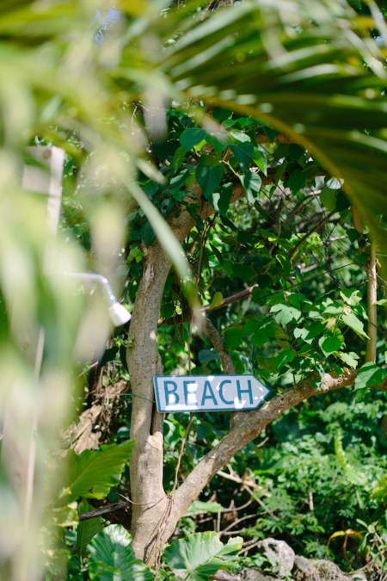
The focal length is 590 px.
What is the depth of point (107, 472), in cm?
197.1
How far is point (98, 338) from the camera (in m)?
2.629
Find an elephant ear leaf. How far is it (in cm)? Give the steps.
Position in the image: (95, 471)
Edge pixels: (58, 503), (133, 443)
Span in pixels = √((133 − 58)² + (503 − 443)²) = 96 px
True span ≈ 32.0 cm
Depth = focal length × true span / span in pixels = 590 × 32.0 / 96 = 196.7 cm
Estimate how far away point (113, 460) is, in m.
1.964
